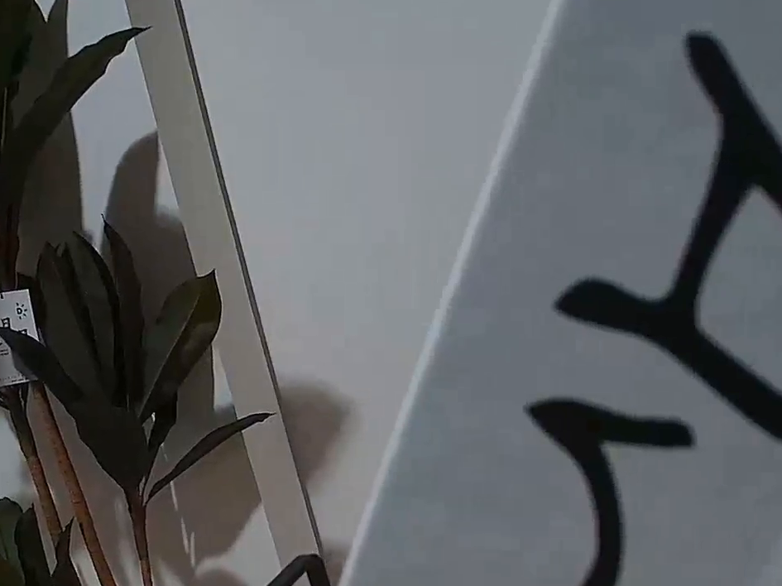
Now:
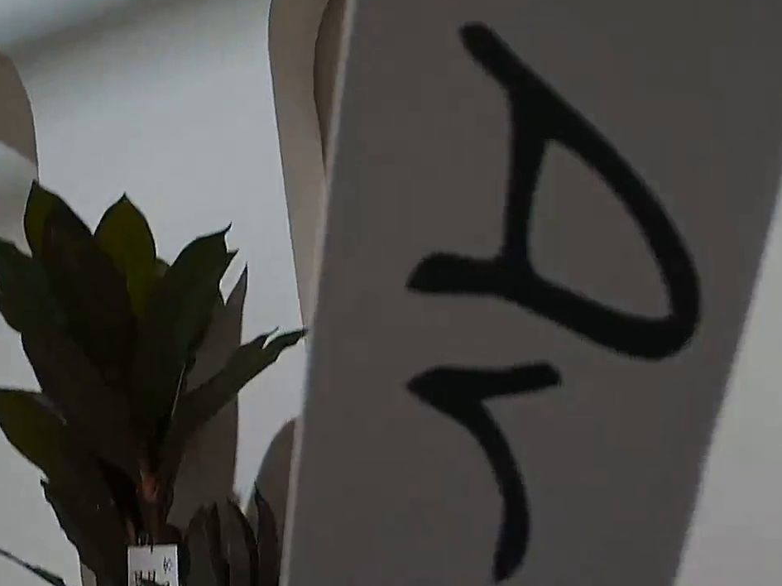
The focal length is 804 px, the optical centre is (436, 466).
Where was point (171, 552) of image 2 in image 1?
[23, 296]
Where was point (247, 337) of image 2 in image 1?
[73, 50]
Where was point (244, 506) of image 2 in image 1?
[96, 243]
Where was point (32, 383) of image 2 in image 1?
out of view
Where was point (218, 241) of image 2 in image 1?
out of view
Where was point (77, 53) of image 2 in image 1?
out of view
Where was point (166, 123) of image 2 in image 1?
out of view
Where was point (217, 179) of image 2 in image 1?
out of view
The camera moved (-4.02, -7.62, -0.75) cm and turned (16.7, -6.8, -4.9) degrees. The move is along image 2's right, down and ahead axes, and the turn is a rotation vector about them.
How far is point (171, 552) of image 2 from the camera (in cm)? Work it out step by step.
Same point in image 1: (23, 296)
Lens distortion: too large to triangulate
Depth ~ 115.8 cm
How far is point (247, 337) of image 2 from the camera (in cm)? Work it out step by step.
Same point in image 1: (73, 50)
Lens distortion: too large to triangulate
Depth ~ 131.1 cm
